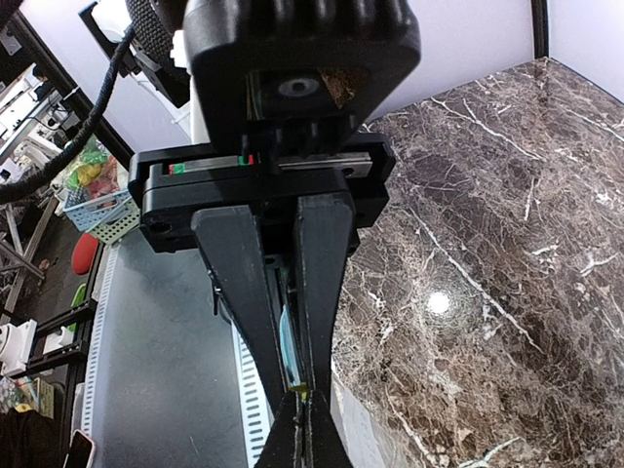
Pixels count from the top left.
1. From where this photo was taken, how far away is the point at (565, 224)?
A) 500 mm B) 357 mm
B
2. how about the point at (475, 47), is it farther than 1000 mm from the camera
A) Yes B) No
B
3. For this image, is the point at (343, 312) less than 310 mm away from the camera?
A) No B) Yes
A
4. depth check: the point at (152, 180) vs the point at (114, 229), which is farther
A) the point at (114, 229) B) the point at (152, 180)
A
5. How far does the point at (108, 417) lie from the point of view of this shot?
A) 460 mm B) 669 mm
A
